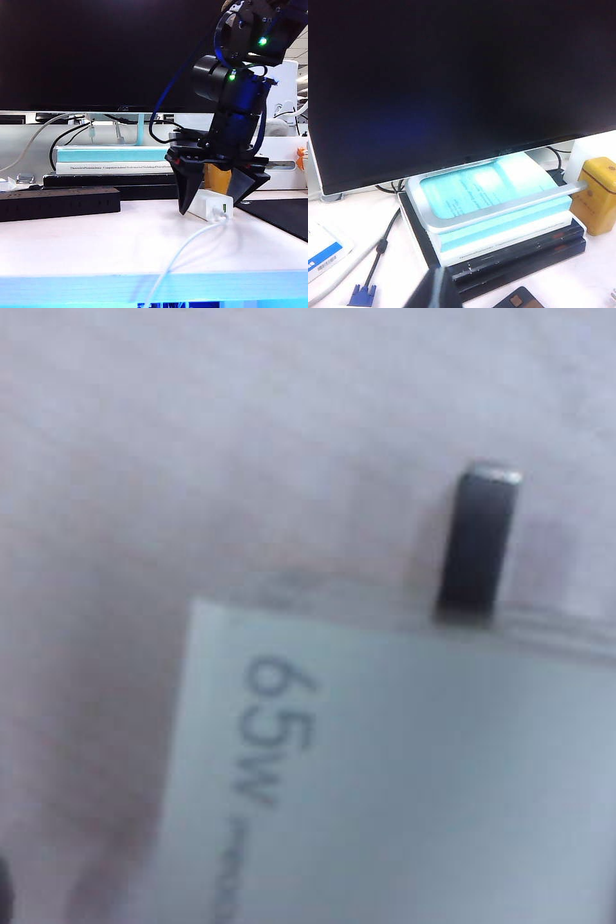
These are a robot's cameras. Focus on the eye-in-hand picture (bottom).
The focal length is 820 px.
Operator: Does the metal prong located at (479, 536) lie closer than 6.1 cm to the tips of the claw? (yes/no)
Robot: Yes.
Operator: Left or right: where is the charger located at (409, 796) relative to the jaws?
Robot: Right.
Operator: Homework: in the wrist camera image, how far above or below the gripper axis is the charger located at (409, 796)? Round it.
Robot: Up by 3 cm.
